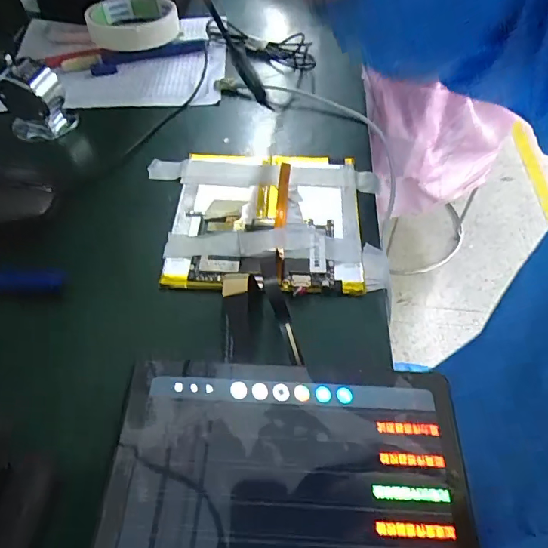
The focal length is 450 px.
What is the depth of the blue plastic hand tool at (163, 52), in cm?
43.7
